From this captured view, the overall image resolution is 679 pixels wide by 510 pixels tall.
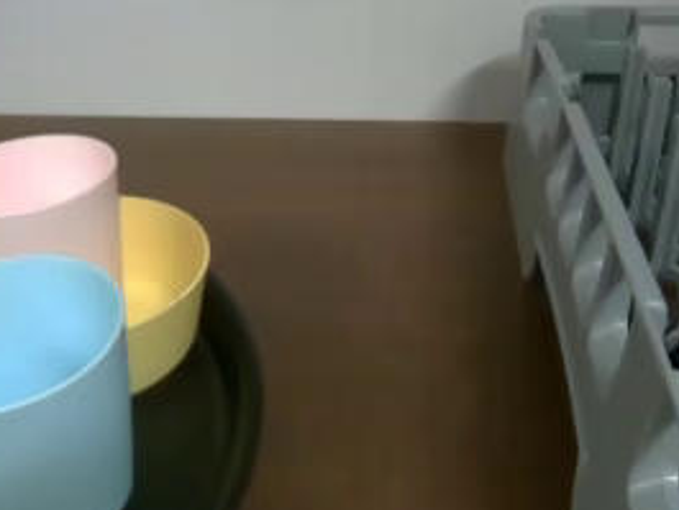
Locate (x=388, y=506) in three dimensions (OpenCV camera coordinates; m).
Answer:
(0.018, 0.093, 0.316)

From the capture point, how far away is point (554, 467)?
0.332m

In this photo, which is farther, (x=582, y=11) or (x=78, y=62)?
(x=78, y=62)

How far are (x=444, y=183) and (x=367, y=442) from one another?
23.6 cm

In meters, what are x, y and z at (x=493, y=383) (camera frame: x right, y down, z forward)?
(0.068, 0.056, 0.374)

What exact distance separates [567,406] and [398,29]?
1.067ft

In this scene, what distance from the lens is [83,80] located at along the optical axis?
2.063 feet

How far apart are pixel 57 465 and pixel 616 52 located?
409 mm

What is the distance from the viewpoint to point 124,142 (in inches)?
23.65

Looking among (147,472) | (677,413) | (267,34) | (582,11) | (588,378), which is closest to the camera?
(677,413)

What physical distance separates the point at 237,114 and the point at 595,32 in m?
0.268

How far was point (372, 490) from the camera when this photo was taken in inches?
12.70

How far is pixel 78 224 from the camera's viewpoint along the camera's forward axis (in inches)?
13.27

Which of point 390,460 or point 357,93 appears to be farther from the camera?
point 357,93

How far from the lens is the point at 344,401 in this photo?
365mm

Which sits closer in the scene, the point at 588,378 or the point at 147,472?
the point at 588,378

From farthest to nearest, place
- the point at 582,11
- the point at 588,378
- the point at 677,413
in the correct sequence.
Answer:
1. the point at 582,11
2. the point at 588,378
3. the point at 677,413

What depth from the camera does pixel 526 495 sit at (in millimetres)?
319

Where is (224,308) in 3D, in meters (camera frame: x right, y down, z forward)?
(-0.052, 0.024, 0.374)

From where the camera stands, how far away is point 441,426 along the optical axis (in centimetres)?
35.2

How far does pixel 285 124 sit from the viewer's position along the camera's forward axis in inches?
24.58

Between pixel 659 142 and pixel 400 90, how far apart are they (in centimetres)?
19.8

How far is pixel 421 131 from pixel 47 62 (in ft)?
0.949
